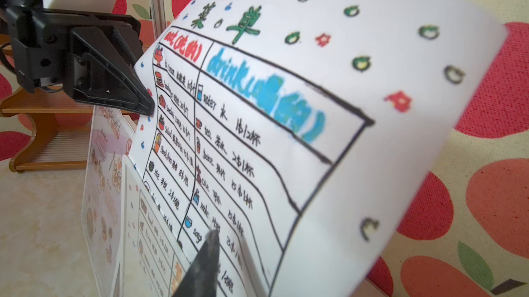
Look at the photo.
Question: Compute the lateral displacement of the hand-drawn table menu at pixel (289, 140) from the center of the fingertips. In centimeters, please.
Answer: right: 1.4 cm

